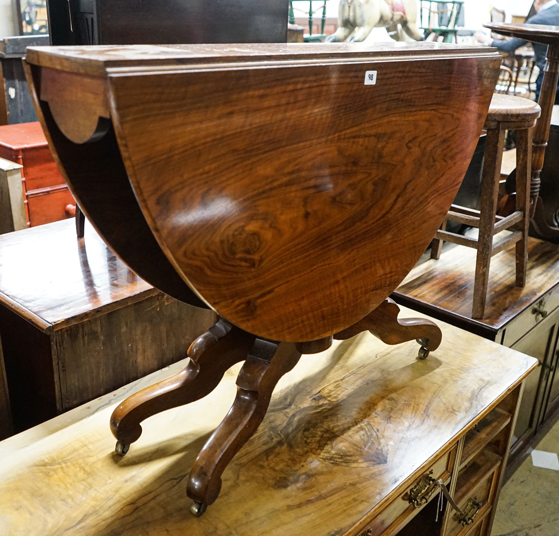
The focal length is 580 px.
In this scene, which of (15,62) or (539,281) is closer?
(539,281)

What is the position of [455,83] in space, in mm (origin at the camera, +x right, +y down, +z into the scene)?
(319, -334, 1057)

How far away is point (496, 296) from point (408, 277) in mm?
296

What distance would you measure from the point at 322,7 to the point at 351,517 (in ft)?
11.3

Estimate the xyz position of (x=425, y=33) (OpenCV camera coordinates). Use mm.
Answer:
(1154, -1852, 4602)

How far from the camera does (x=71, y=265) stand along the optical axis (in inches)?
62.0

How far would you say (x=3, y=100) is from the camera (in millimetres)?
2998

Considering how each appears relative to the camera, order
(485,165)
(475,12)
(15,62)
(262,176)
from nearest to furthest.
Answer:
1. (262,176)
2. (485,165)
3. (15,62)
4. (475,12)

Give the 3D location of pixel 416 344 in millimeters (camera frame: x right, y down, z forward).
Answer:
(360, 201, 1534)

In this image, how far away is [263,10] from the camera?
1781mm

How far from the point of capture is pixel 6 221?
7.86 ft

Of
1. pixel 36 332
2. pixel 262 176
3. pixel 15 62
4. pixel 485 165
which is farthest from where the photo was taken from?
pixel 15 62

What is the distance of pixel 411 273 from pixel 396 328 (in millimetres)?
775

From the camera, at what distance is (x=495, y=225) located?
1.77 m

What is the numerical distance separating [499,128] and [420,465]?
972 millimetres

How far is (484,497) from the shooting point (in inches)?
60.2

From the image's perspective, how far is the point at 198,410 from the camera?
125cm

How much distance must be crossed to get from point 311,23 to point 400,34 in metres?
0.93

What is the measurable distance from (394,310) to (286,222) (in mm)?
534

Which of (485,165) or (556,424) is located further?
(556,424)

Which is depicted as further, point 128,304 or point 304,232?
point 128,304

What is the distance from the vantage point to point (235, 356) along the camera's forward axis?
113 cm

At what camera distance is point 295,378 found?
4.49ft
